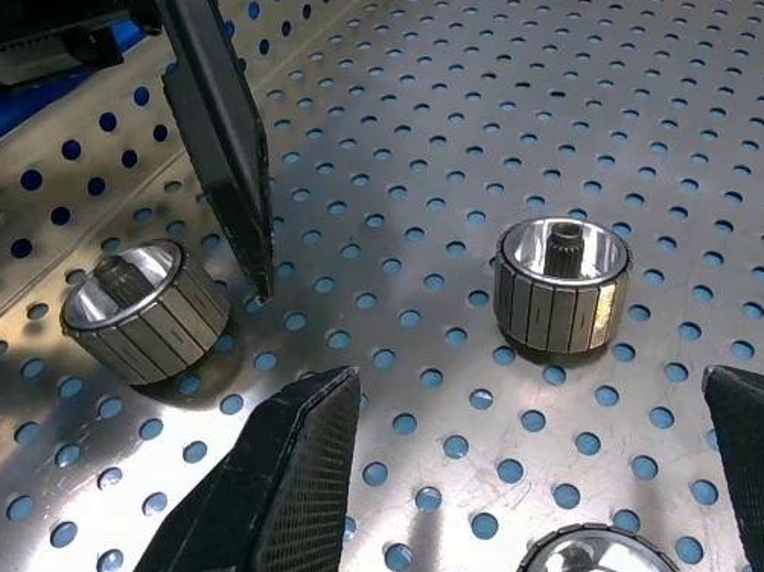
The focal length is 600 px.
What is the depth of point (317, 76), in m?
0.251
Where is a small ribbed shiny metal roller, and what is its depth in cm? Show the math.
Position in the image: (149, 312)
Opposite edges: (97, 266), (198, 357)
Size in the image = √((198 − 97)² + (357 − 266)²) = 136 px
Actual size ≈ 3.6 cm
Depth = focal length × actual size / size in the image = 600 × 3.6 / 136 = 15.9 cm
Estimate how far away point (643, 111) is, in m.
0.233
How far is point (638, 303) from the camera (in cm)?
18.2
